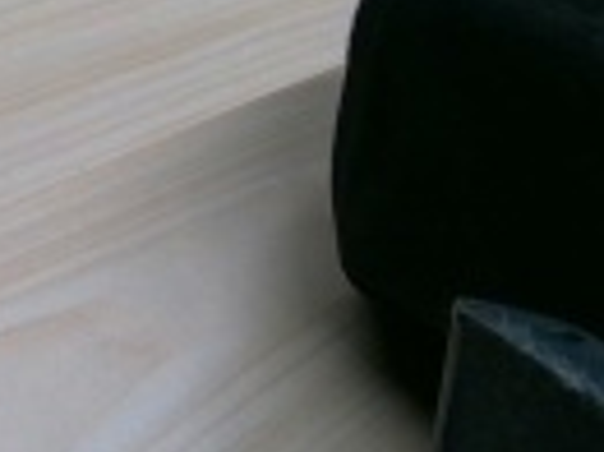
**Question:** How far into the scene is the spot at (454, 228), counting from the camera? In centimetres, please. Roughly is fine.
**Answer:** 19

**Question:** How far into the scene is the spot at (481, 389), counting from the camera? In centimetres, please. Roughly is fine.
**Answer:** 10

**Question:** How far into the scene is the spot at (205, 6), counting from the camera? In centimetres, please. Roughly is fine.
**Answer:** 31

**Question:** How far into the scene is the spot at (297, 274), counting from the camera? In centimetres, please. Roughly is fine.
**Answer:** 24

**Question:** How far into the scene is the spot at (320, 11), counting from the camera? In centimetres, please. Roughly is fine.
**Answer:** 33

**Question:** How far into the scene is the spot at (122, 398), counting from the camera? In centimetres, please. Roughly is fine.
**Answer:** 20

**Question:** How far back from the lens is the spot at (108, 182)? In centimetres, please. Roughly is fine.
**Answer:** 24

